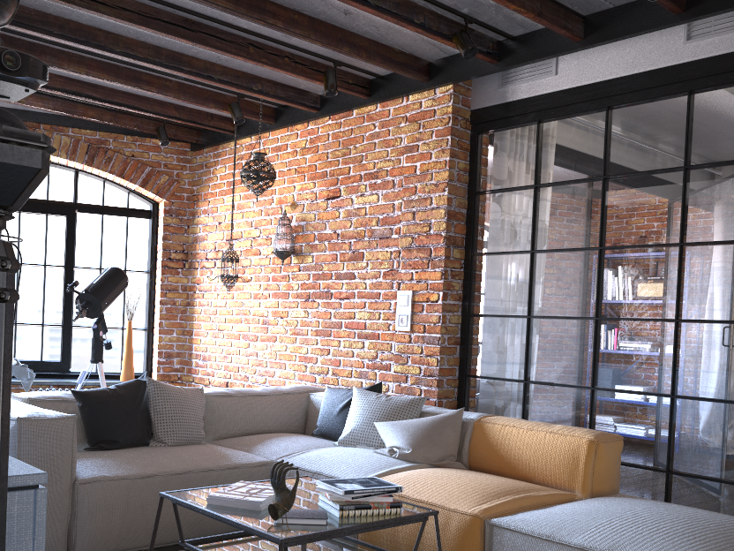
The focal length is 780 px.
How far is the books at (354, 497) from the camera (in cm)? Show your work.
Opposite edges: (318, 490), (401, 488)
Real span ~ 31.0 cm
Span in the image = sqrt((401 - 318)**2 + (490 - 488)**2) = 83 px
Distance from the camera = focal length * real span / span in the image = 780 * 31.0 / 83 = 291.3 cm
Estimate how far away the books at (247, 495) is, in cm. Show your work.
Opposite edges: (209, 493), (279, 497)
Real span ~ 27.1 cm
Span in the image = sqrt((279 - 209)**2 + (497 - 493)**2) = 70 px
Distance from the camera = focal length * real span / span in the image = 780 * 27.1 / 70 = 302.0 cm
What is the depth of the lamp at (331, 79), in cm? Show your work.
Opposite edges: (334, 65), (335, 96)
Real span ~ 19.3 cm
Span in the image = sqrt((335 - 334)**2 + (96 - 65)**2) = 31 px
Distance from the camera = focal length * real span / span in the image = 780 * 19.3 / 31 = 485.6 cm
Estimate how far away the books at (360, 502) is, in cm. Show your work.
Opposite edges: (318, 500), (402, 504)
Real span ~ 31.3 cm
Span in the image = sqrt((402 - 318)**2 + (504 - 500)**2) = 84 px
Distance from the camera = focal length * real span / span in the image = 780 * 31.3 / 84 = 290.6 cm
